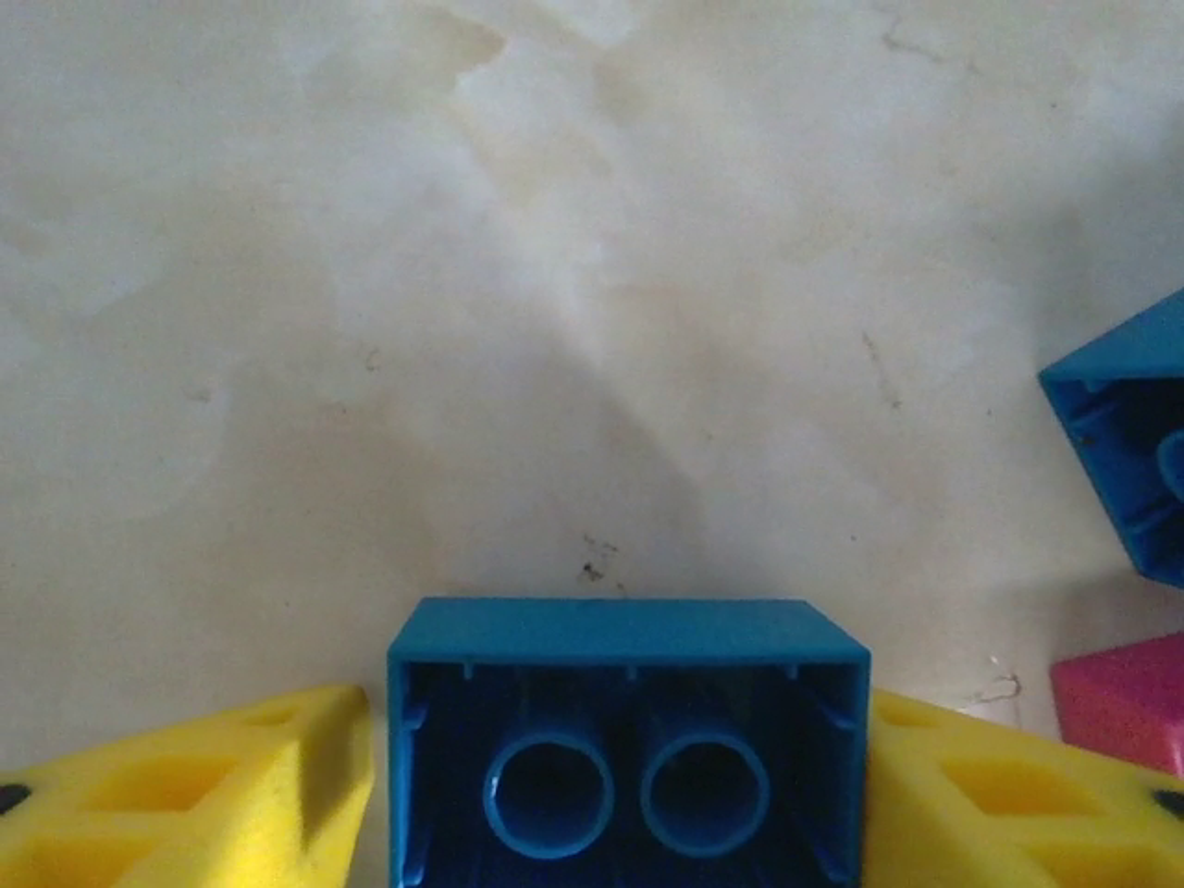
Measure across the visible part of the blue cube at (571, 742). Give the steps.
True span ≈ 4.8 cm
Endpoints: (391, 742), (864, 742)
Apparent span = 864 - 391 = 473 px
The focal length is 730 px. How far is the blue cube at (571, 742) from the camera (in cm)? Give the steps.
Depth = focal length × true span / apparent span = 730 × 4.8 / 473 = 7.4 cm
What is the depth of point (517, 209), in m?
0.09
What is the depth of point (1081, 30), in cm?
9.1
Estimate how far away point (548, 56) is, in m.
0.09
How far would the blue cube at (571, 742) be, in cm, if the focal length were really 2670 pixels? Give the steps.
Depth = focal length × true span / apparent span = 2670 × 4.8 / 473 = 27.1 cm
